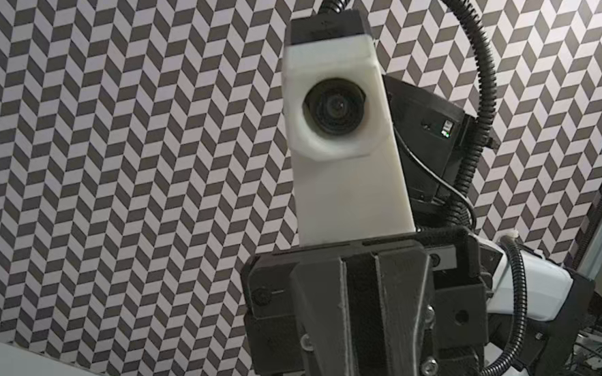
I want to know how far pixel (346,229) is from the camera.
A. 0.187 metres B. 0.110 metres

A. 0.187 metres

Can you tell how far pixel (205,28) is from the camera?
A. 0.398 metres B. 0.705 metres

B. 0.705 metres

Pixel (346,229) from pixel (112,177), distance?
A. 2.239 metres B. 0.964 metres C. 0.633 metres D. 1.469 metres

C. 0.633 metres

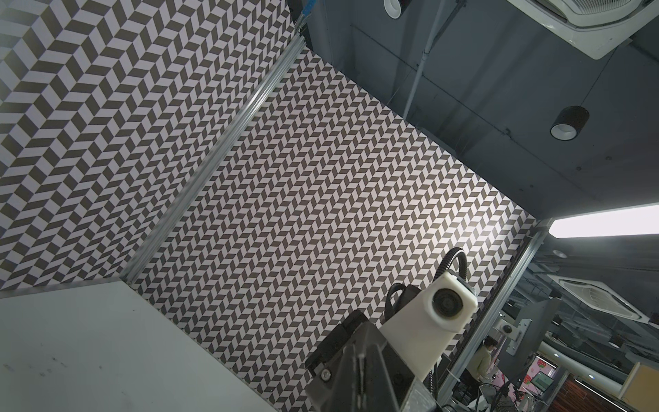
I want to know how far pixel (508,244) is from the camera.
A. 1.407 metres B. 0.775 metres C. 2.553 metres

B. 0.775 metres

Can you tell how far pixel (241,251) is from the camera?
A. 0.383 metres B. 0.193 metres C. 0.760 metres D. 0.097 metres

C. 0.760 metres

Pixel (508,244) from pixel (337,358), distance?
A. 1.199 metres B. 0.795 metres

B. 0.795 metres

